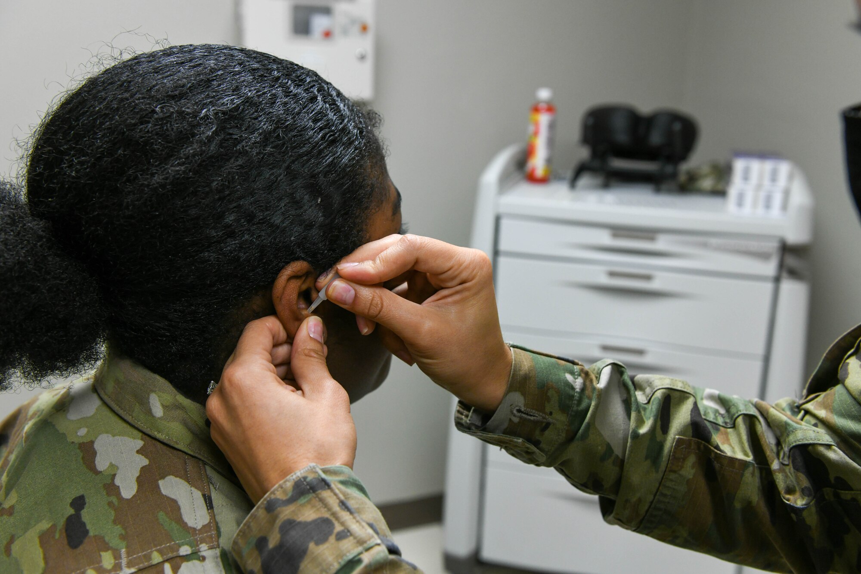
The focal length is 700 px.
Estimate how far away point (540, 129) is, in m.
2.07
